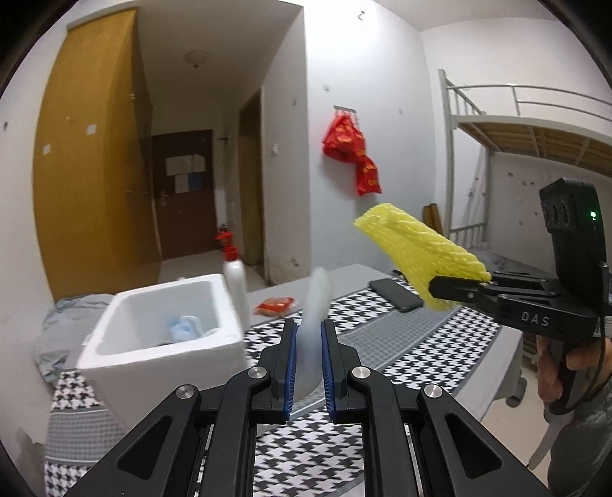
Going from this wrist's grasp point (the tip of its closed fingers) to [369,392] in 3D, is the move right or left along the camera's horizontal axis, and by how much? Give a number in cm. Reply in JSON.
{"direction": "right", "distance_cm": 2.1}

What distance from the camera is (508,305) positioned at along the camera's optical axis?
11.2cm

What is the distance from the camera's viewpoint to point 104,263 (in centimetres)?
101.2

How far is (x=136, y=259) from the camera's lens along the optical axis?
1.626 meters

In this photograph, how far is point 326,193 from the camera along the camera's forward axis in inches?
60.51

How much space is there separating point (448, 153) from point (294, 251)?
132.2 cm

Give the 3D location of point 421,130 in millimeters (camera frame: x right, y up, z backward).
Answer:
(1148, 1367, -1883)

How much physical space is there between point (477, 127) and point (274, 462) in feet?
5.887

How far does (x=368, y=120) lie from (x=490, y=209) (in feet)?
4.746

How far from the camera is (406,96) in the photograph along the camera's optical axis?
166.2cm

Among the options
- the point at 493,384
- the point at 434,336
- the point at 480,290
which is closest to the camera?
the point at 480,290

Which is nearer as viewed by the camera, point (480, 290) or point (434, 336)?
point (480, 290)

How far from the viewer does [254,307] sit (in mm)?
556

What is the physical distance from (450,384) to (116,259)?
1.626 m

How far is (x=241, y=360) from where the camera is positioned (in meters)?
0.190

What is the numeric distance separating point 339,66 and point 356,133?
23.76 inches

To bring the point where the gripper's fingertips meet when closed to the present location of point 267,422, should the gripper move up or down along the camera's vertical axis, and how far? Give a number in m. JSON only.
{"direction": "down", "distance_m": 0.019}

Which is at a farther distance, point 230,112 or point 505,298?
point 230,112

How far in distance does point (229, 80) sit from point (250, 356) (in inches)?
136.30

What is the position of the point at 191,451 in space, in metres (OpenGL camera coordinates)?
(-0.035, -0.056, -0.048)

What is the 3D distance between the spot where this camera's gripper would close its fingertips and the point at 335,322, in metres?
0.378

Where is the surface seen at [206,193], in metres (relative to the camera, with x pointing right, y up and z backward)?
(-1.657, 1.195, -3.475)

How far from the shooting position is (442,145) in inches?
78.19

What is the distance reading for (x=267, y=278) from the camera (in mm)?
2458

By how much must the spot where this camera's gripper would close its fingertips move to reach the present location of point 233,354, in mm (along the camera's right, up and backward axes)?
(-63, -41, -54)

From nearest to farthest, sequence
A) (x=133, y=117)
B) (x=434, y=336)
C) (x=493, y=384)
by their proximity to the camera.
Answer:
1. (x=493, y=384)
2. (x=434, y=336)
3. (x=133, y=117)

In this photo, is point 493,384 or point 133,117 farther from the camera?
point 133,117
